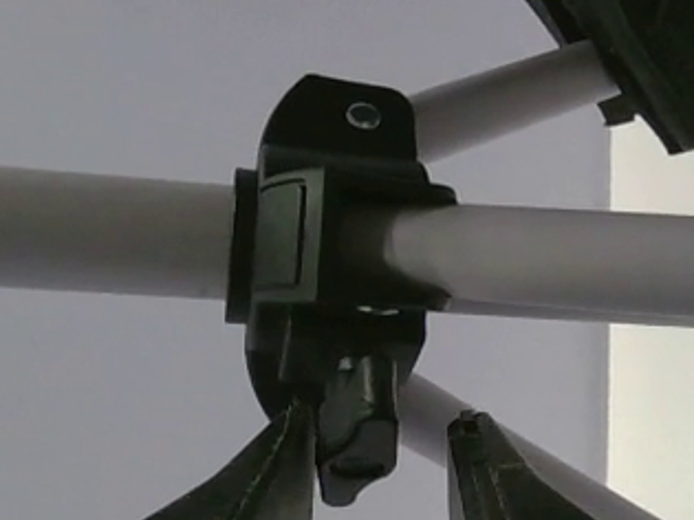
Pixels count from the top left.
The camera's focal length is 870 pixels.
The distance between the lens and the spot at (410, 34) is 684 mm.
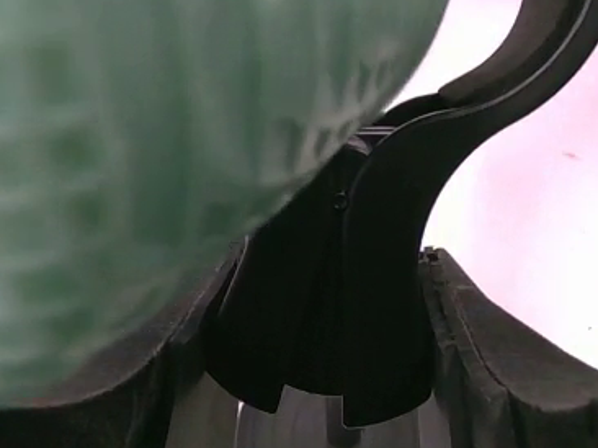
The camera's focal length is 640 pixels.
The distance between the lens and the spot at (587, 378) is 73 mm.
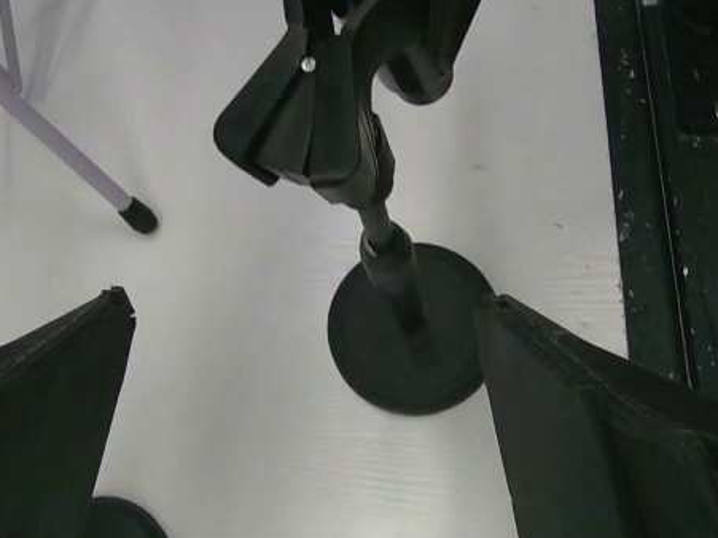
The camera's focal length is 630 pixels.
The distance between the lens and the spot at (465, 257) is 416 mm.
